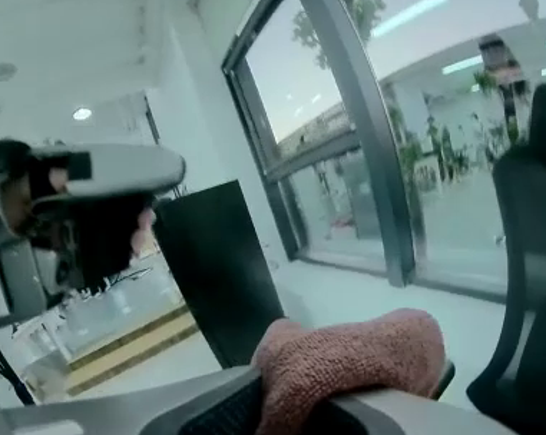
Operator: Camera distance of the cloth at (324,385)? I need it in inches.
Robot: That's 2.5 inches.
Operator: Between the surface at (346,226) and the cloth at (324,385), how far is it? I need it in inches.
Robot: My estimate is 49.1 inches.
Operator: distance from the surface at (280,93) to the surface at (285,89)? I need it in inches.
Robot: Just about 2.3 inches.
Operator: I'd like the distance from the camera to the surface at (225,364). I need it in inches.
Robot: 33.8 inches from the camera.
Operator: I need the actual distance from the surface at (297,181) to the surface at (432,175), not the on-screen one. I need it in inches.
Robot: About 35.7 inches.
